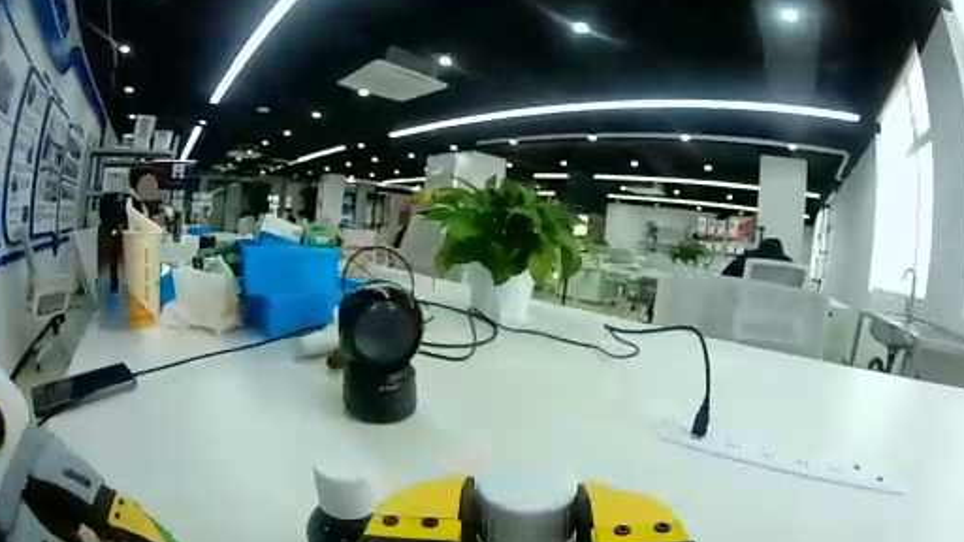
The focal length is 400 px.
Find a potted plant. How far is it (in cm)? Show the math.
Location: (511, 236)
Edge pixels: (451, 188), (542, 283)
Span in the image = sqrt((542 - 451)^2 + (283 - 188)^2) = 132 px
Real span: about 27.7 cm
Depth = focal length * real span / span in the image = 400 * 27.7 / 132 = 83.9 cm
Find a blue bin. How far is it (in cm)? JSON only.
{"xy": [277, 270], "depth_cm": 52.0}
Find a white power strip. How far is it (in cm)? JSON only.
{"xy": [750, 456], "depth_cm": 35.7}
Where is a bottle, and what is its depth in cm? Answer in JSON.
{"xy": [531, 533], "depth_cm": 8.9}
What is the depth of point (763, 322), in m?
0.942
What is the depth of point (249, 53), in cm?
260.9
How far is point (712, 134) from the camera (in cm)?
435.6
